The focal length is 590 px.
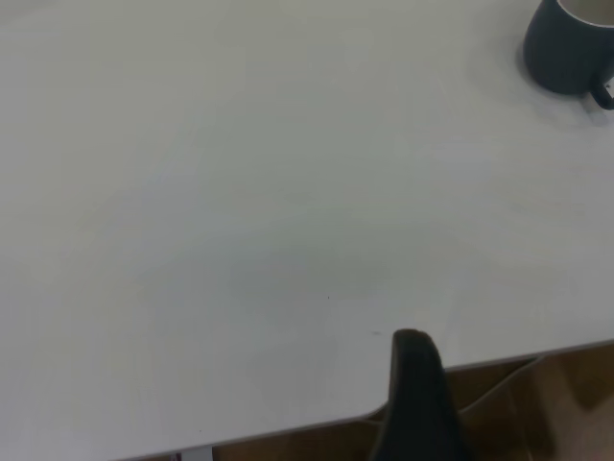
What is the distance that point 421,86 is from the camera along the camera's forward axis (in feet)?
1.90

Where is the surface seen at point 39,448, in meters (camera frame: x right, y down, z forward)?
(-0.201, 0.155, 0.436)

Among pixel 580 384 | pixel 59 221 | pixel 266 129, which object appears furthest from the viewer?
pixel 580 384

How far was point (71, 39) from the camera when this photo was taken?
2.013 feet

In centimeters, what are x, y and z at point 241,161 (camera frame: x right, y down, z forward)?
(-6.7, -7.0, 54.3)

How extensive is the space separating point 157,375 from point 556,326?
1.036ft

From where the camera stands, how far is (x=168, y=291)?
1.600 feet

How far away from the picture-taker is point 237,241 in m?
0.51

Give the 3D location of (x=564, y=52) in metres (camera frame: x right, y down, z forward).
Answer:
(0.226, -0.167, 0.534)

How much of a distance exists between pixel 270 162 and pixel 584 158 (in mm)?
287

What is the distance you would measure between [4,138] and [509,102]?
481 millimetres

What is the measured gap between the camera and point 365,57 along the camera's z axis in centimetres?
59.7

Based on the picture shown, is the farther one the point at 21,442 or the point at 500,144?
the point at 500,144

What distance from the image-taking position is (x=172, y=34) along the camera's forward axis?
615mm

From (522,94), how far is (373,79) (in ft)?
0.47

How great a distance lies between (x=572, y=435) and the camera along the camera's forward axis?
1209 mm

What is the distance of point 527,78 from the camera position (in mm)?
582

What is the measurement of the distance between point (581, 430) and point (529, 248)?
2.909ft

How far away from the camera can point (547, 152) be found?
1.782 ft

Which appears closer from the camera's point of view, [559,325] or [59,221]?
[559,325]

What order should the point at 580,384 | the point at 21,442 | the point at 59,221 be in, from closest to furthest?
the point at 21,442
the point at 59,221
the point at 580,384

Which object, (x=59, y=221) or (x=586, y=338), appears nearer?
(x=586, y=338)

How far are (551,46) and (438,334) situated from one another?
287mm
